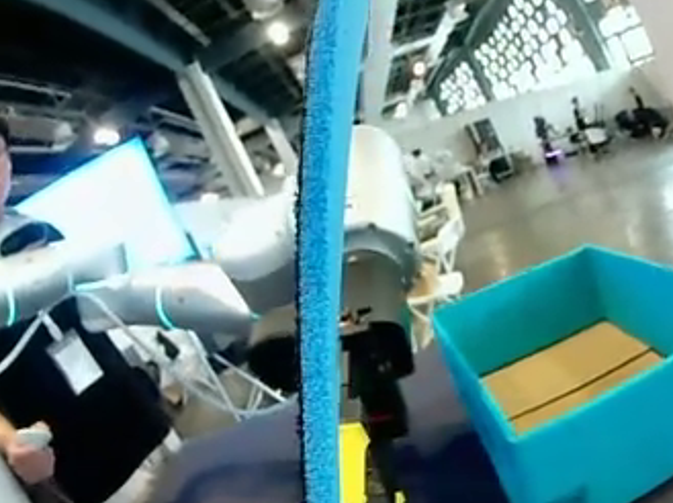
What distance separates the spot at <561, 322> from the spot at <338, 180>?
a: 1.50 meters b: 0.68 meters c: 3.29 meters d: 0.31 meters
b

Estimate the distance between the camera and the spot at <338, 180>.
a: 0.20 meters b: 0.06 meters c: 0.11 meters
b

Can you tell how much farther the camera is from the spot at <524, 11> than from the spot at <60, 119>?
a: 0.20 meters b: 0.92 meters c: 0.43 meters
b

